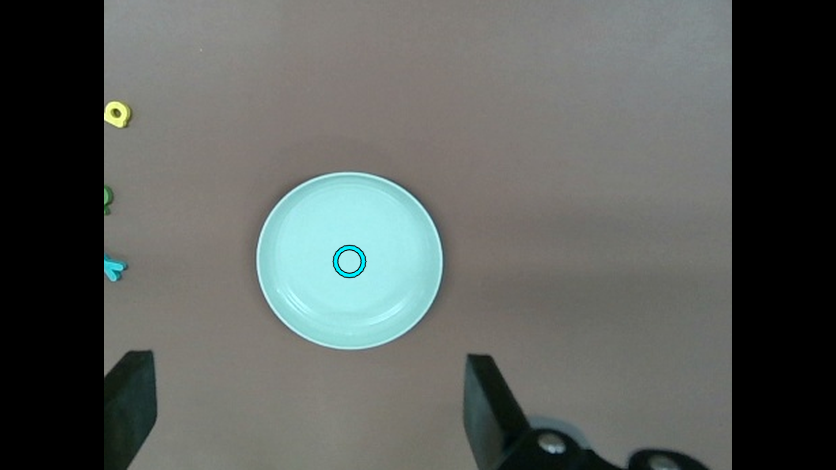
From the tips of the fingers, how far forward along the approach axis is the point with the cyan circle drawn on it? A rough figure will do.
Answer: 0.41 metres
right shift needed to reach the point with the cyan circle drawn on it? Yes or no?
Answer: yes
